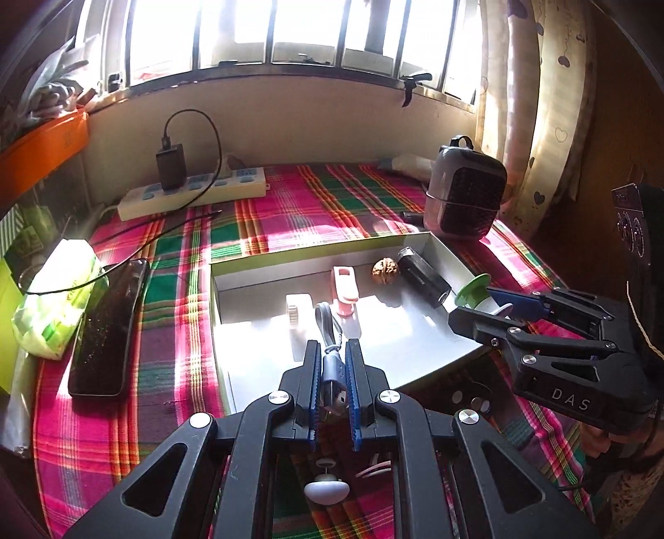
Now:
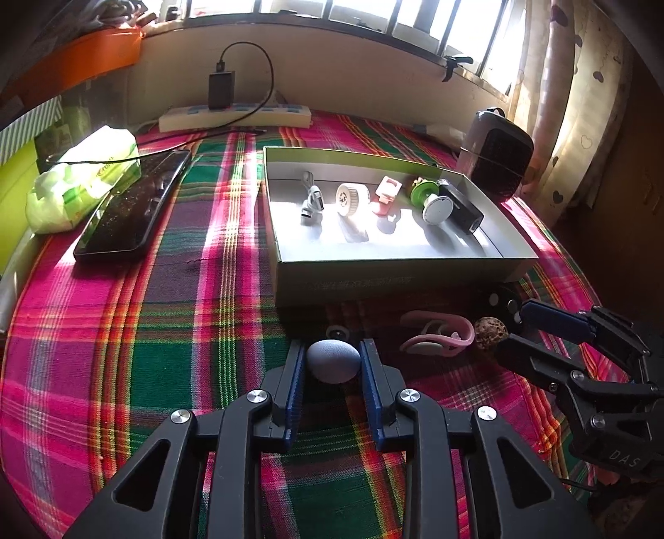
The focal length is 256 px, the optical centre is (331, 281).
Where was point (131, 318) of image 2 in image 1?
[133, 456]
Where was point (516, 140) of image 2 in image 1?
[486, 173]
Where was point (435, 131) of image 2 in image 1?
[401, 164]
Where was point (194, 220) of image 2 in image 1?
[161, 352]
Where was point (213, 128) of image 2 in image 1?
[170, 213]
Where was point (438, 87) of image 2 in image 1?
[399, 113]
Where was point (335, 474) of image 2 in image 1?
out of view
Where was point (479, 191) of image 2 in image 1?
[447, 251]
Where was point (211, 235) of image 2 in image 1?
[178, 371]
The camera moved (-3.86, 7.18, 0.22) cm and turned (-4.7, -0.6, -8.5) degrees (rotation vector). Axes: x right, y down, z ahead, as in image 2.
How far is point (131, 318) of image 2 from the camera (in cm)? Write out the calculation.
In image 1: (133, 456)
Lens distortion: too large to triangulate
Depth by eye ≈ 11.6 cm
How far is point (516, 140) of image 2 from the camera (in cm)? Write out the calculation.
In image 1: (486, 173)
Lens distortion: too large to triangulate
Depth by eye ≈ 25.0 cm
